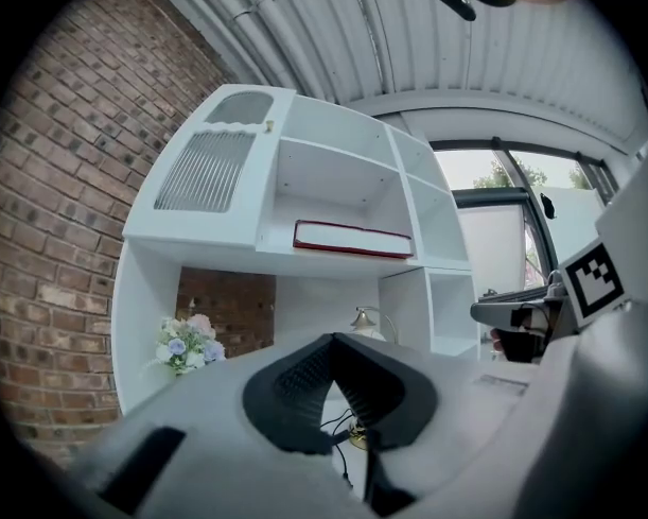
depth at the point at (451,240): 54.1 centimeters.
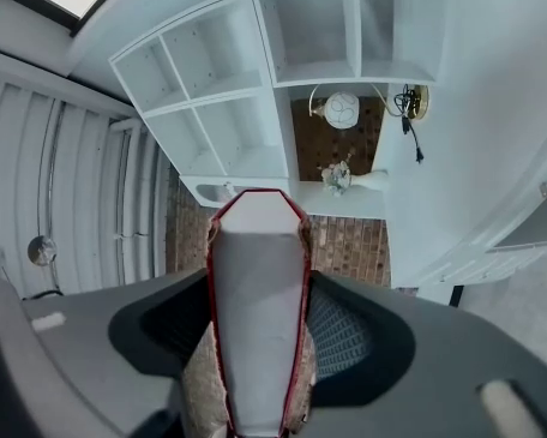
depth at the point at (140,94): 57.4 centimeters.
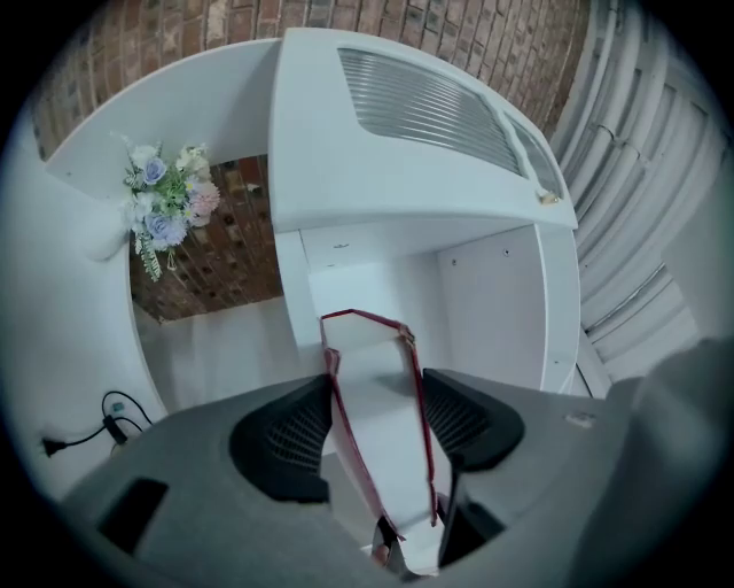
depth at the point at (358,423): 8.6 centimeters.
